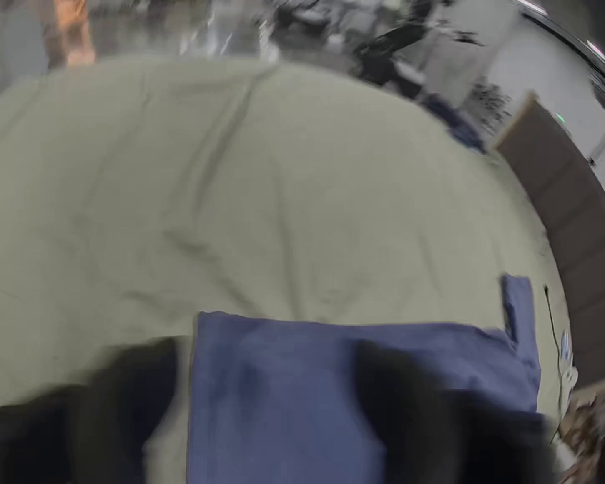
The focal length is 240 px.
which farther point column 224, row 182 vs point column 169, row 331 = point column 224, row 182
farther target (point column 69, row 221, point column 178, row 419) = point column 69, row 221
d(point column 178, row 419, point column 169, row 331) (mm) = 73
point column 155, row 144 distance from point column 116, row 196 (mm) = 94
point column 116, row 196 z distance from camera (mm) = 199
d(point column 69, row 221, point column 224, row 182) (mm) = 186
